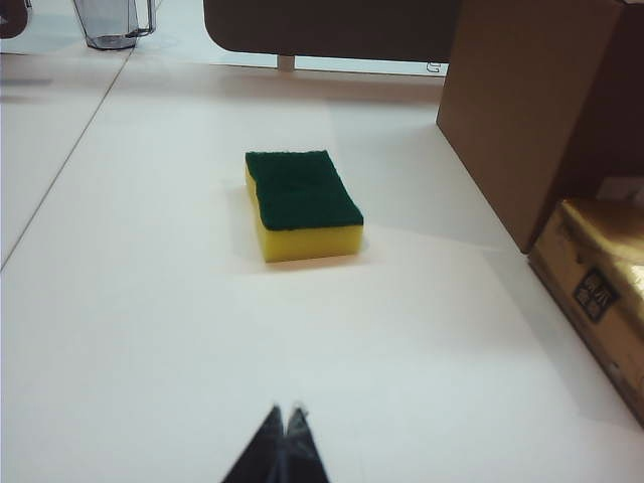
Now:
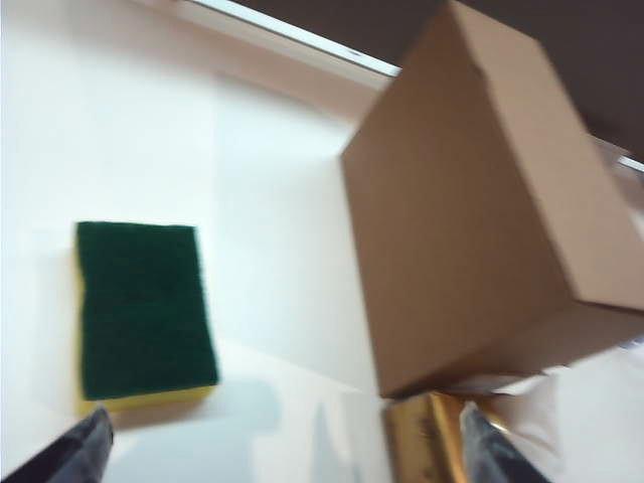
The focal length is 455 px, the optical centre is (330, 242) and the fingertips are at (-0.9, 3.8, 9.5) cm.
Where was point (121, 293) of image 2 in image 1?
[281, 183]
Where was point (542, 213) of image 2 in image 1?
out of view
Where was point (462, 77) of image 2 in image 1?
out of view
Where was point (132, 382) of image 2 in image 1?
[299, 222]
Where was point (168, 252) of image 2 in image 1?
[310, 164]
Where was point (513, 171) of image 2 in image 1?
out of view
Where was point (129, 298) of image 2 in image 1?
[287, 185]
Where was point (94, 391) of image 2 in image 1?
[272, 225]
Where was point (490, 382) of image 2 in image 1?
[627, 186]
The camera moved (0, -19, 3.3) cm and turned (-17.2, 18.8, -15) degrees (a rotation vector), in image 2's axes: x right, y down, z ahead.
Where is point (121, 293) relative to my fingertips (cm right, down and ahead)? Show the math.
Match in image 1: (281, 183)
Lens distortion: small
Corrected for the turn = (281, 183) rotated by (17.2, -18.8, 15) degrees = (147, -15)
Disparity in y = -15 - 293 = -308 px
Pixels from centre = -15 - 242 = -257 px
Depth = (focal length · move down - pixels from centre · move ahead) / disparity = (455 · (-19) - (-257) · 3.3) / (-308) = (-8645 - (-848.1)) / (-308) = -7796.9 / (-308) = 25.3 cm
Right of the camera = (x - centre x) · depth / focal length = (121 - 330) · 25.3 / 455 = -11.6 cm
Down from the camera = (y - centre y) · depth / focal length = (293 - 242) · 25.3 / 455 = 2.8 cm
Offset = (right, down, depth) - fingertips = (-11.6, 2.8, 25.3) - (-0.9, 3.8, 9.5) = (-10.7, -1.0, 15.8) cm
If I closed now, would that point be between the fingertips? no
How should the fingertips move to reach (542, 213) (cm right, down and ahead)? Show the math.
Match in image 1: out of view, so can't triangulate
Depth ≈ 23.1 cm
Right of the camera = (x - centre x) · depth / focal length = (542 - 330) · 23.1 / 455 = 10.8 cm
Down from the camera = (y - centre y) · depth / focal length = (213 - 242) · 23.1 / 455 = -1.5 cm
Offset = (right, down, depth) - fingertips = (10.8, -1.5, 23.1) - (-0.9, 3.8, 9.5) = (11.7, -5.3, 13.6) cm
If I closed now, would that point be between the fingertips? no
